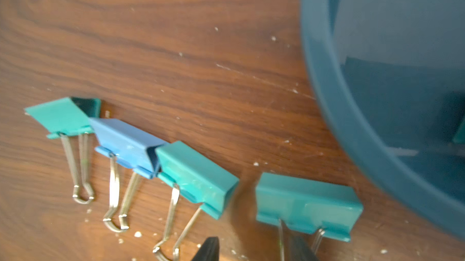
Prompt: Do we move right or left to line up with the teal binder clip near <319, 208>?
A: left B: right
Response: B

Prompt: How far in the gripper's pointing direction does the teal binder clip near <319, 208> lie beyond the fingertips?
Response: 0.7 centimeters

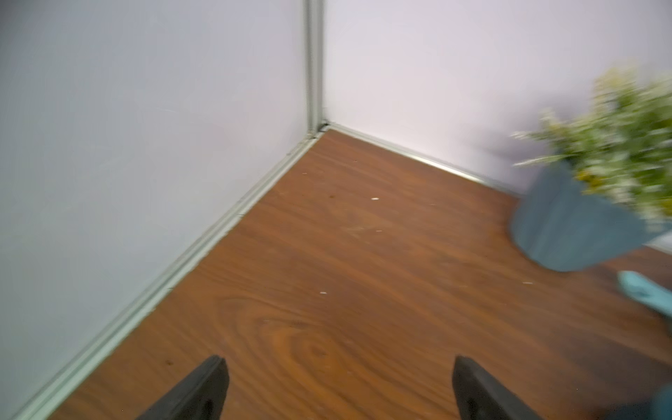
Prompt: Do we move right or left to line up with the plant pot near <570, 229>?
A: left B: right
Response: B

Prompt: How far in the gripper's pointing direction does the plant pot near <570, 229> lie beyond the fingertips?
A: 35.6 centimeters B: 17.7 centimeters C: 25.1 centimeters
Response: B

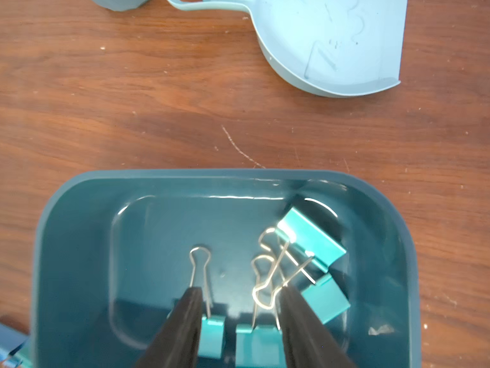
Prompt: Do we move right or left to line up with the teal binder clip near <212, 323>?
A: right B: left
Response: B

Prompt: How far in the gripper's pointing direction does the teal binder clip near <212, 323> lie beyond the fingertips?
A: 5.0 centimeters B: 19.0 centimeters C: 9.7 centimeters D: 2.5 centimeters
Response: A

